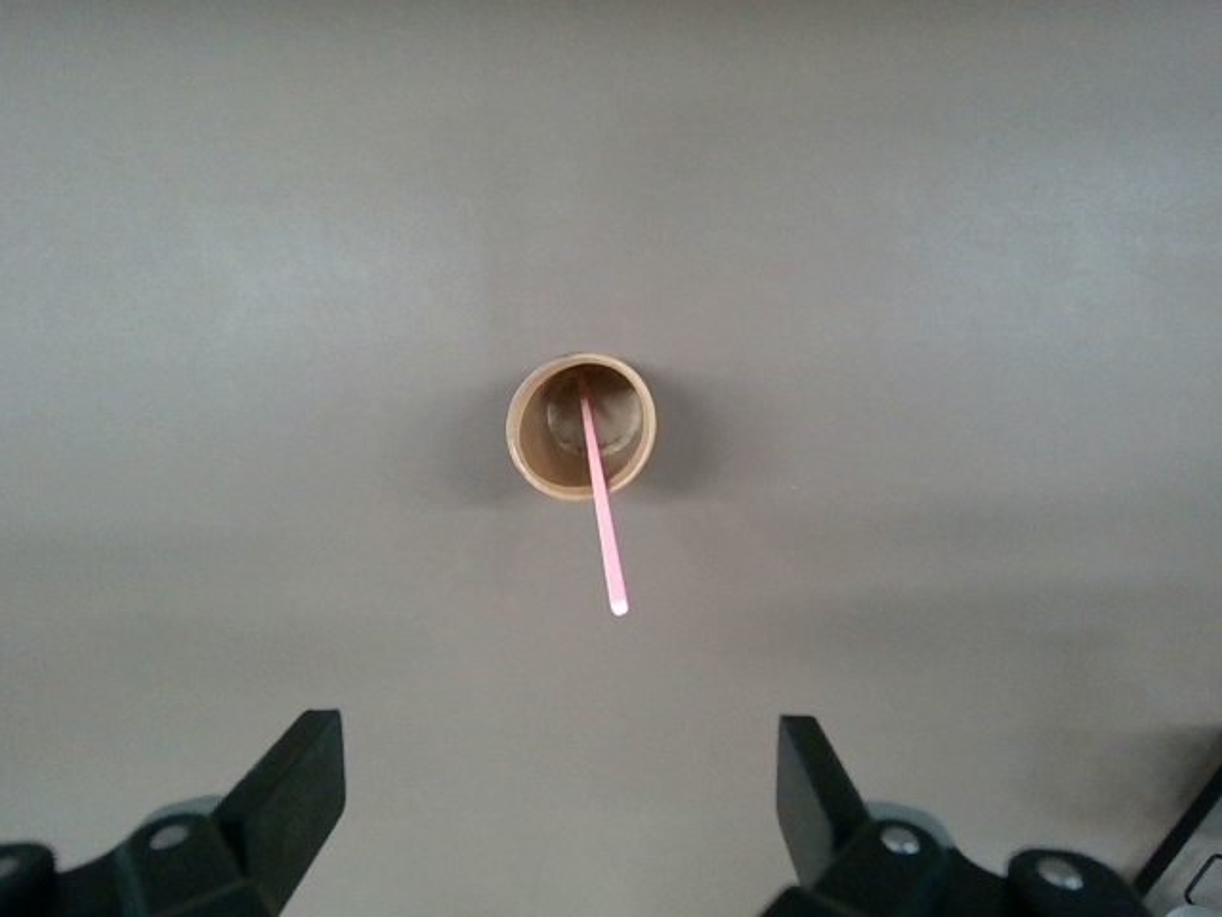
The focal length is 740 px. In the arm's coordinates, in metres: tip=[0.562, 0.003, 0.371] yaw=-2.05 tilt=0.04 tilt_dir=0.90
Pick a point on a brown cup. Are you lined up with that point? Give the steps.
Brown cup: pixel (558, 428)
Where the gripper would land: (615, 488)
Error right in the picture ≈ -0.038 m
Error up in the picture ≈ 0.045 m
Picture right, in the arm's axes = (cos(yaw), sin(yaw)) = (cos(-2.05), sin(-2.05)) = (-0.461, -0.887)
Picture up, in the arm's axes = (-sin(yaw), cos(yaw)) = (0.887, -0.461)
Move = error right * picture right + error up * picture up = -0.038 * (-0.461, -0.887) + 0.045 * (0.887, -0.461) = (0.057, 0.013) m
Target = tip + move = (0.562, 0.003) + (0.057, 0.013) = (0.619, 0.016) m
Length of the move = sqrt(0.057^2 + 0.013^2) = 0.058 m
Lined up (within 0.02 m)? 0.058 >= 0.02, so no
